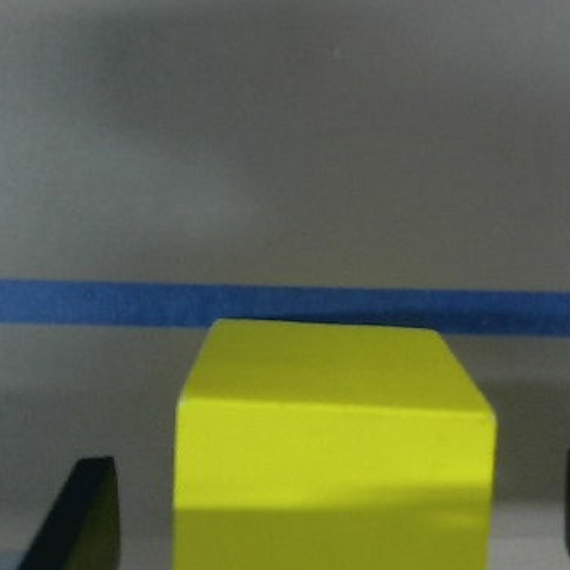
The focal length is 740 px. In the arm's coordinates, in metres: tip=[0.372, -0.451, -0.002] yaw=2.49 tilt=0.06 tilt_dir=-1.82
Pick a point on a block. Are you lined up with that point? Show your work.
Block: at (336, 445)
Where the gripper would land: (335, 452)
Offset right in the picture: about -0.002 m
Offset up in the picture: about 0.024 m
Picture right, in the arm's axes = (cos(yaw), sin(yaw)) = (cos(2.49), sin(2.49)) = (-0.795, 0.606)
Picture up, in the arm's axes = (-sin(yaw), cos(yaw)) = (-0.606, -0.795)
Move = offset right * picture right + offset up * picture up = -0.002 * (-0.795, 0.606) + 0.024 * (-0.606, -0.795) = (-0.013, -0.020) m
Target = tip + move = (0.372, -0.451) + (-0.013, -0.020) = (0.359, -0.471) m
Length of the move = sqrt((-0.013)^2 + (-0.020)^2) = 0.024 m
Lined up (within 0.02 m)? 0.024 >= 0.02, so no
